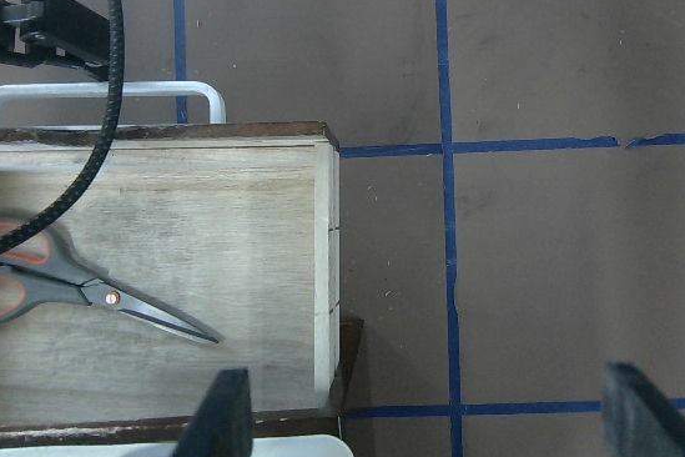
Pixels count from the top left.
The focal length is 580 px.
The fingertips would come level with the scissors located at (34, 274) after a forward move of 9.6 in.
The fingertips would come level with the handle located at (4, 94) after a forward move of 9.6 in.
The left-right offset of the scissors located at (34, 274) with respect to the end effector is 10.2 in left.
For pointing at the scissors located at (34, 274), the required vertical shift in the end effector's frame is down.
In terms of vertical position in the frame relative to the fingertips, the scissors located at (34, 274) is further up.
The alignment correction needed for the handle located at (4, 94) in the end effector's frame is 10.7 in left and 3.3 in up.
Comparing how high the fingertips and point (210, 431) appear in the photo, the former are higher.
